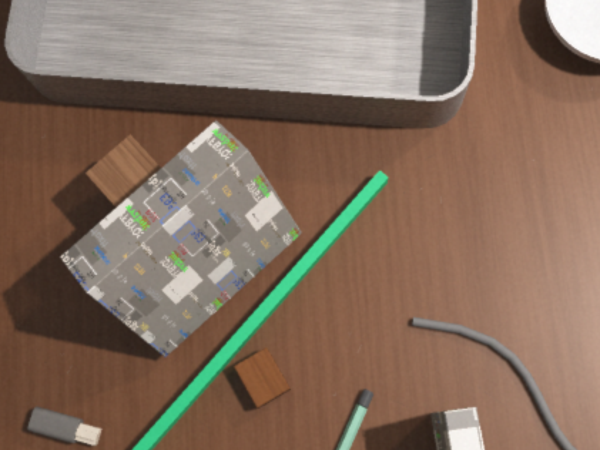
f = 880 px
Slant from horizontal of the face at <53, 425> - 0°
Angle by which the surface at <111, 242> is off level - 22°
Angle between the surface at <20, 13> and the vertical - 2°
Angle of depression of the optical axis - 77°
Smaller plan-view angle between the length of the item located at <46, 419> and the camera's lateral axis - 14°
